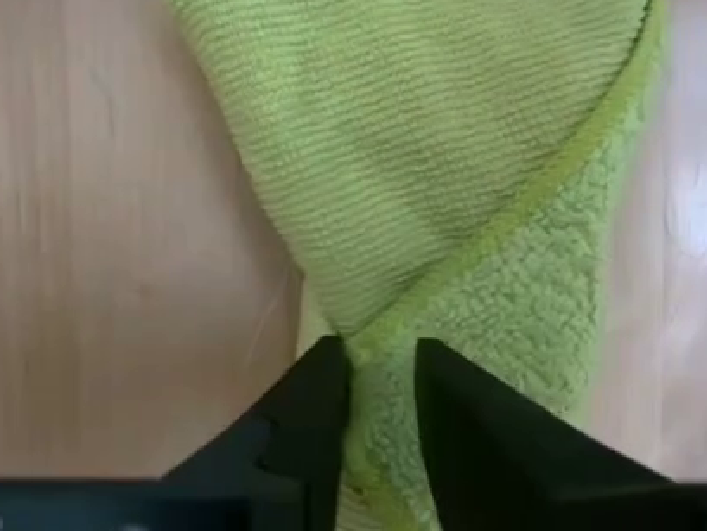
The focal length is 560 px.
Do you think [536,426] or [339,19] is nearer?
[536,426]

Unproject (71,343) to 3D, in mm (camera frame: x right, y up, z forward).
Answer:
(-58, -16, 113)

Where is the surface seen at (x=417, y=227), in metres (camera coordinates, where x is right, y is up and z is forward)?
(0.013, 0.008, 0.114)

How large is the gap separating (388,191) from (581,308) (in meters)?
0.050

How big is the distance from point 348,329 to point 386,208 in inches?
0.98

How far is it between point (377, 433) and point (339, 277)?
1.18 inches

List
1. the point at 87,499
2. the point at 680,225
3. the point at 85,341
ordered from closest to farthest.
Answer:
the point at 87,499 → the point at 85,341 → the point at 680,225

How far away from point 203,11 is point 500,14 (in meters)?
0.061

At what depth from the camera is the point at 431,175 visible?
0.376 feet

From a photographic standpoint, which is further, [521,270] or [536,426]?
[521,270]

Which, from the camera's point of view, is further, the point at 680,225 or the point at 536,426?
the point at 680,225

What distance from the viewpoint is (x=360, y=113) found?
0.110m

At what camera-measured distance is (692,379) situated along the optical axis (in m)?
0.208

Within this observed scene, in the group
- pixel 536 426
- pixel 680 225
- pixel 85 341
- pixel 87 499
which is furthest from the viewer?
pixel 680 225

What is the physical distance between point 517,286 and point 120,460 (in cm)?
9.2

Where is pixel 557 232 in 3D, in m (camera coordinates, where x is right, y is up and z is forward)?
(0.043, 0.007, 0.120)

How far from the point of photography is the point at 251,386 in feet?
0.430

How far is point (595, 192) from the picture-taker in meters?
0.122

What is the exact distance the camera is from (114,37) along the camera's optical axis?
115mm

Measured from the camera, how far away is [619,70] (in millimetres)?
123

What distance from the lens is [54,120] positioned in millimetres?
111

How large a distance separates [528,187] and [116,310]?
0.296 ft

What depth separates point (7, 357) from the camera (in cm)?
10.8
